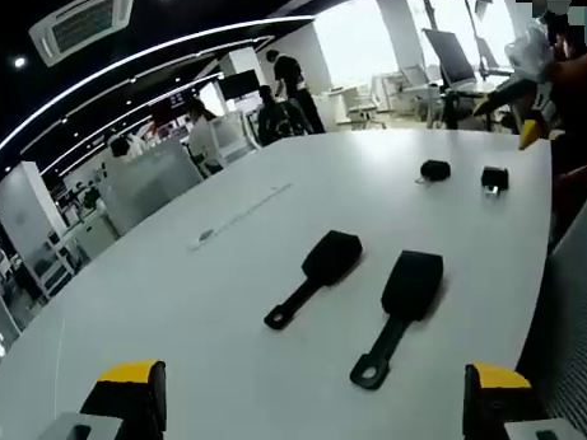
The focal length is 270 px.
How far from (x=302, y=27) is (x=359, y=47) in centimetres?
142.1

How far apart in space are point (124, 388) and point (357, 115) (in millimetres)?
4241

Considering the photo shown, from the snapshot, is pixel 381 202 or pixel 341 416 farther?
pixel 381 202

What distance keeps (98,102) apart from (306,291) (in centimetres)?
627.3

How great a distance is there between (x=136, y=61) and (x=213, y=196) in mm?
4881

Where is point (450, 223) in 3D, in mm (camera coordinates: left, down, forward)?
(-207, 2, 316)

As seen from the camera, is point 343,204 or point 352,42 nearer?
point 343,204

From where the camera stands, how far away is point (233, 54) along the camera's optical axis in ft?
15.674

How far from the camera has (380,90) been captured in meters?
3.729

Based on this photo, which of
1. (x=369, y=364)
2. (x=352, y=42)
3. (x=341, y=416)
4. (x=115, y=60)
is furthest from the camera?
(x=352, y=42)

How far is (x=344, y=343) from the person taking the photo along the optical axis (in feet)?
0.766

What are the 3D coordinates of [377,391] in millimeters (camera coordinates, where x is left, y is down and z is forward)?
(-67, 140, 181)

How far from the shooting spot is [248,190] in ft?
2.240

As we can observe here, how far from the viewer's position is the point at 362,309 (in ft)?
0.857

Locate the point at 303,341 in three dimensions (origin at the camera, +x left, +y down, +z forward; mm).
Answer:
(-9, 122, 253)

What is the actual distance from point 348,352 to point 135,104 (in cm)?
683.5

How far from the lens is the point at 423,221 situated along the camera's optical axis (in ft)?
1.114

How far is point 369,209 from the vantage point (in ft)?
1.358

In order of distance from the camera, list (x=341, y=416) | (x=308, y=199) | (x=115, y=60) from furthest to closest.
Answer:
(x=115, y=60), (x=308, y=199), (x=341, y=416)

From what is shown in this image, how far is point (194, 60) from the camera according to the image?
4.939m

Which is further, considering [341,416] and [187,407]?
[187,407]

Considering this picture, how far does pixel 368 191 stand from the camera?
0.464 m

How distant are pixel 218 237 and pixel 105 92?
561.2cm
